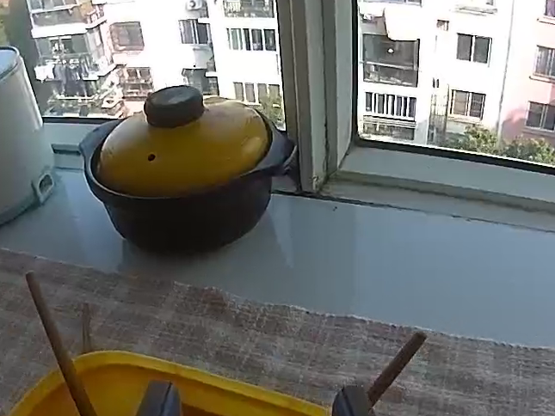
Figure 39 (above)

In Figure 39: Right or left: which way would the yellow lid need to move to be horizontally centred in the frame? right
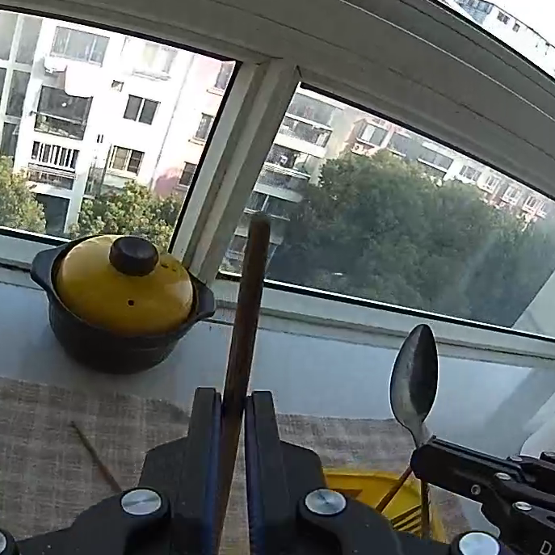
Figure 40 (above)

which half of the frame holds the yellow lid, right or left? left
